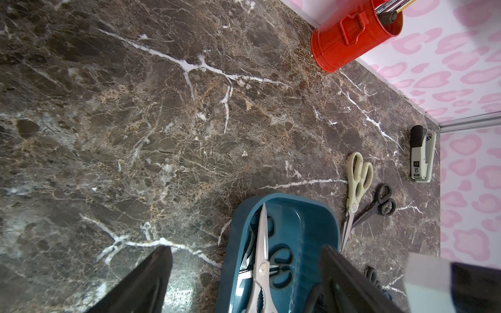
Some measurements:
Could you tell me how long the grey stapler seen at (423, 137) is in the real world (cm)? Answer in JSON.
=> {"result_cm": 14.7}
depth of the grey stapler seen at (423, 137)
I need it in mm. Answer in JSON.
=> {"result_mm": 497}
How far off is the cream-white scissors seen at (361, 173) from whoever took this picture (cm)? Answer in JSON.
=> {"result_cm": 39.0}
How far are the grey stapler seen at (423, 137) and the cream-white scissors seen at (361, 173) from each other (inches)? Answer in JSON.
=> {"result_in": 11.2}
